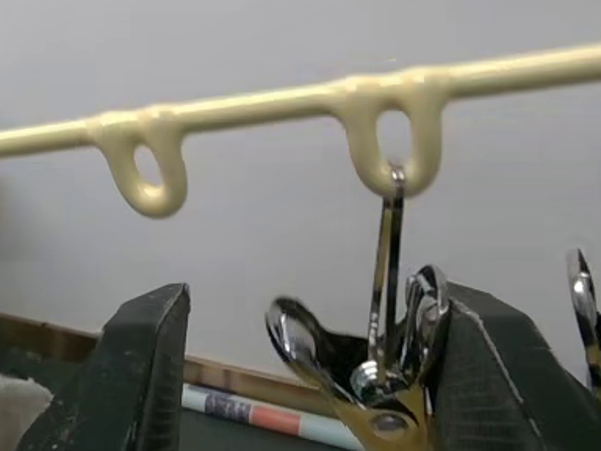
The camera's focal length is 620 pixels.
distance between the surface at (x=125, y=364) and the free metal clip near (x=387, y=370) = 4.5 centimetres
distance between the surface at (x=396, y=368) and the surface at (x=140, y=387) = 4.6 centimetres
distance between the surface at (x=89, y=389) and the surface at (x=89, y=450) = 0.9 centimetres
distance between the surface at (x=403, y=384) and the surface at (x=478, y=384) = 2.0 centimetres
the surface at (x=89, y=389) vs the free metal clip near (x=387, y=370) nearer camera = the surface at (x=89, y=389)
sensor-to-surface at (x=89, y=450) distance = 6.1 centimetres
farther object (the surface at (x=140, y=387) | the surface at (x=396, y=368)) = the surface at (x=396, y=368)
closest to lens, the surface at (x=403, y=384) or the surface at (x=125, y=364) = the surface at (x=125, y=364)
